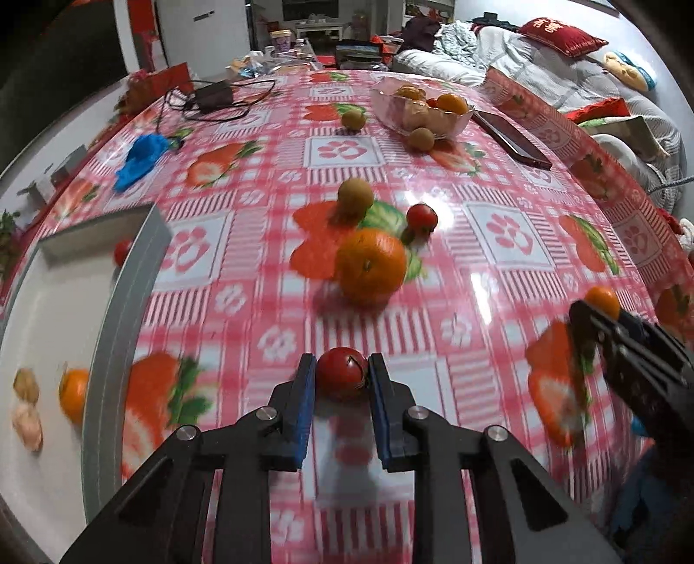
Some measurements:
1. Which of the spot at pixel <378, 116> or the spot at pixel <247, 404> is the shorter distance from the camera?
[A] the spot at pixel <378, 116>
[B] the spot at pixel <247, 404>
B
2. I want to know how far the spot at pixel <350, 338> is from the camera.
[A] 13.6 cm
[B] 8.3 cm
A
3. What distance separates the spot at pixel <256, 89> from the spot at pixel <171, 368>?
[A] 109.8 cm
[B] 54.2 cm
B
